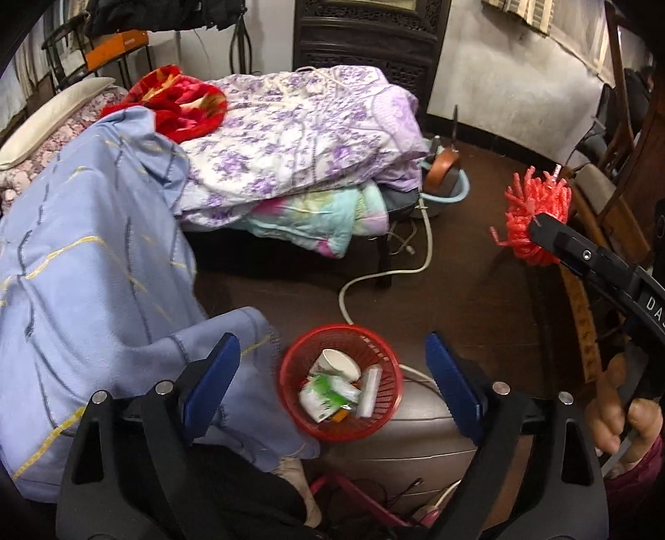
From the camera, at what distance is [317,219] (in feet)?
1.458

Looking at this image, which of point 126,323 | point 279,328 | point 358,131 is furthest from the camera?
point 279,328

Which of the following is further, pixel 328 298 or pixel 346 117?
pixel 328 298

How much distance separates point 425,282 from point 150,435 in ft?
2.465

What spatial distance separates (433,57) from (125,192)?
1.107 m

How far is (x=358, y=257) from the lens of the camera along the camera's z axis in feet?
2.464

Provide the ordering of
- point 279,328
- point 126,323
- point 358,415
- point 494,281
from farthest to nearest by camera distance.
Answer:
point 494,281 → point 279,328 → point 358,415 → point 126,323

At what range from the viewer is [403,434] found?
49.8 centimetres

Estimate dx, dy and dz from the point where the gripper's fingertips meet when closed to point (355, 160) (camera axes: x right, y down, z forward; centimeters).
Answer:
(3.5, -20.5, 25.6)

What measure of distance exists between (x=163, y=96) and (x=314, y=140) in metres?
0.529

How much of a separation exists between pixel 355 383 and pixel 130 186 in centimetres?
56.1

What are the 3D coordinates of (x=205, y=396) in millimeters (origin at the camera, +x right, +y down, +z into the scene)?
(-45, 46, 73)

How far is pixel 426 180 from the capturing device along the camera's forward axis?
0.708m

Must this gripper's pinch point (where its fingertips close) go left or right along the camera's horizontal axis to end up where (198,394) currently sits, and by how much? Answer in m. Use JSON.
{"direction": "left", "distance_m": 0.044}

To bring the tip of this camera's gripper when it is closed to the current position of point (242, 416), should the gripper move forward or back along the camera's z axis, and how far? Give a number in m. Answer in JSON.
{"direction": "forward", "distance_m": 0.047}

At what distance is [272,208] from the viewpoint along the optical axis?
1.432 feet

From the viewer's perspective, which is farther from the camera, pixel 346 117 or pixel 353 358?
pixel 353 358

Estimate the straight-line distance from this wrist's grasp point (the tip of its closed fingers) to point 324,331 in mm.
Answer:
328

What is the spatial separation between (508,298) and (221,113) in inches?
42.81

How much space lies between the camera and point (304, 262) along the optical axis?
72.8 centimetres

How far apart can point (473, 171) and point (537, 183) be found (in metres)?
1.214

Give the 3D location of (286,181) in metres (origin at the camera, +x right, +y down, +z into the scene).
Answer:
(-0.074, -0.136, 0.391)

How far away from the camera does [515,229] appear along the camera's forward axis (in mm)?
119

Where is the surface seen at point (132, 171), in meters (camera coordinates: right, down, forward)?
(-0.349, -0.165, 0.321)

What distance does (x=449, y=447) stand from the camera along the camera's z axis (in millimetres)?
474

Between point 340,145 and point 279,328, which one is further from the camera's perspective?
point 279,328

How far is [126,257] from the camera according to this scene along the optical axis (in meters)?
0.192
